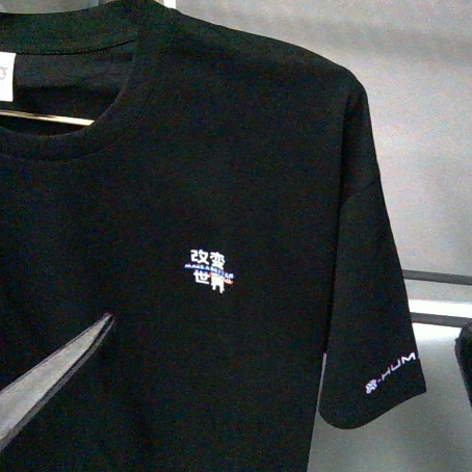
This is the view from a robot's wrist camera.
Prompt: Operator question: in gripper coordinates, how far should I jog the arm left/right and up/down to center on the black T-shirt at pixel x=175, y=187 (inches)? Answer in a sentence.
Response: Shift 2.4 inches to the left and 1.5 inches down.

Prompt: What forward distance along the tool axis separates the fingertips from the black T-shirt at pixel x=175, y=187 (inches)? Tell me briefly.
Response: About 7.8 inches along the axis.

